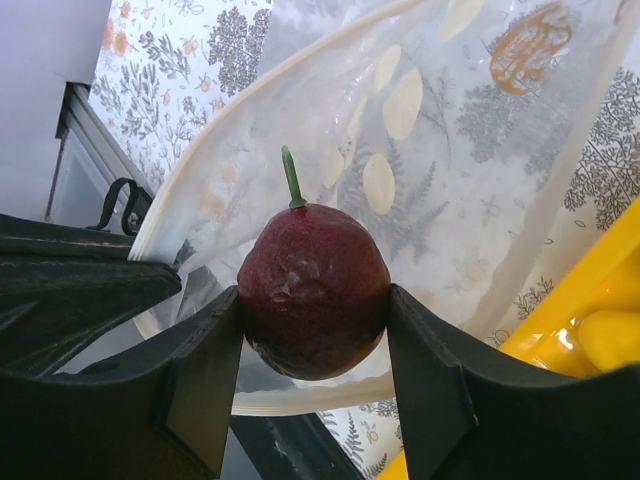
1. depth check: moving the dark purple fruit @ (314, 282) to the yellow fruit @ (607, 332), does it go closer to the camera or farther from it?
farther
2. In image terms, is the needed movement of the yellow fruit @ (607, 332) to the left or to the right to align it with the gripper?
left
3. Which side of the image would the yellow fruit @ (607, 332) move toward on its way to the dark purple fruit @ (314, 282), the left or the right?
left
